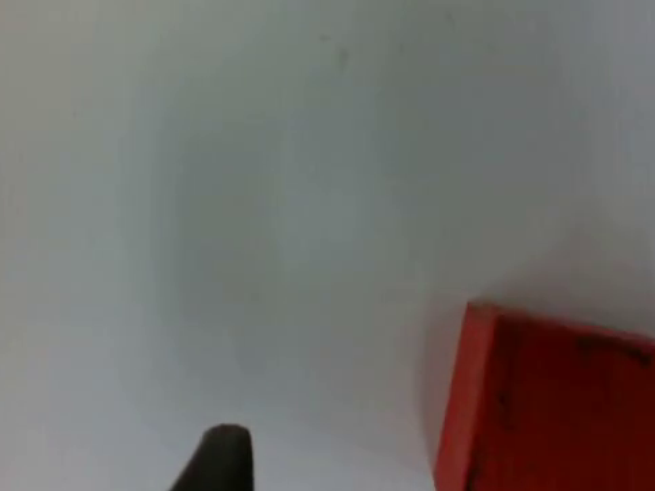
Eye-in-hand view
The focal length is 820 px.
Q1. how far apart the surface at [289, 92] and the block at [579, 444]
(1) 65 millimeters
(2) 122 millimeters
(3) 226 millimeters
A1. (2)

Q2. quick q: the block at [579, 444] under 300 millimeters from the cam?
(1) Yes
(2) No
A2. (1)

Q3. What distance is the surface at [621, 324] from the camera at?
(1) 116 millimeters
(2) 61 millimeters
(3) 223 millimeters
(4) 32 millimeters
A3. (3)

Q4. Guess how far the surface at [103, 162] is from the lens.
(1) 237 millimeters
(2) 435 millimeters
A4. (1)

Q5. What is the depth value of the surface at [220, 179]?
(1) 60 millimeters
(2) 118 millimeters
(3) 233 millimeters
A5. (3)

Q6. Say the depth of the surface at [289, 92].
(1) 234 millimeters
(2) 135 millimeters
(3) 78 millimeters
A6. (1)

